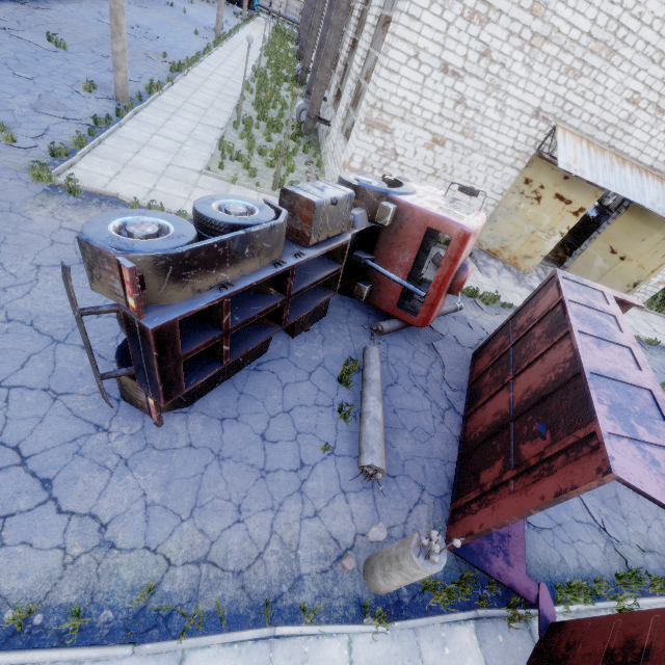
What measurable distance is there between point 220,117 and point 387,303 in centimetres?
1369

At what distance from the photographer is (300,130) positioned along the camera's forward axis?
696 inches

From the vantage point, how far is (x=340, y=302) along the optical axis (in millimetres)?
9148

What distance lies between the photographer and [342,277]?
8.03 meters

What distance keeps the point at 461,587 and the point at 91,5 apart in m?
35.7

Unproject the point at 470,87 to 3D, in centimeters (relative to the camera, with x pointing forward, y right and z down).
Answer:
(1070, 443, -788)

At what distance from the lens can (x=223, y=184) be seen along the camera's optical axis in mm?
11484

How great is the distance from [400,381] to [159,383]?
5.25m

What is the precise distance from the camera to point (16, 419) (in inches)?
183

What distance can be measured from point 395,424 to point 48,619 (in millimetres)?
5610

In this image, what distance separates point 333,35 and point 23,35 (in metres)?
13.2

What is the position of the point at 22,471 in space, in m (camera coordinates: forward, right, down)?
(4.28, -3.99, 1.79)

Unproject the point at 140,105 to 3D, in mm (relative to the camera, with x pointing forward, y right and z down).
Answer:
(13273, -7653, -9063)

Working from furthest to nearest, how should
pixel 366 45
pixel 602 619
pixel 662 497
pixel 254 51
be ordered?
pixel 254 51
pixel 366 45
pixel 602 619
pixel 662 497

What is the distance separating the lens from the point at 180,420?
543 centimetres

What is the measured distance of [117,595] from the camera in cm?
382

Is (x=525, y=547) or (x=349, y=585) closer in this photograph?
(x=349, y=585)

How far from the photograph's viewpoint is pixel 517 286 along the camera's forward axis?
47.4 feet

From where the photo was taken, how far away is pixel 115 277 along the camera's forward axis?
147 inches

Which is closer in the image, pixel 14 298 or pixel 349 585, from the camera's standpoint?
pixel 349 585

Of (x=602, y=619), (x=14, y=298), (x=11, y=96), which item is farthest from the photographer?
(x=11, y=96)

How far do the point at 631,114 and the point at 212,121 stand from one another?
647 inches

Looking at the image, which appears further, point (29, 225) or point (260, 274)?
point (29, 225)
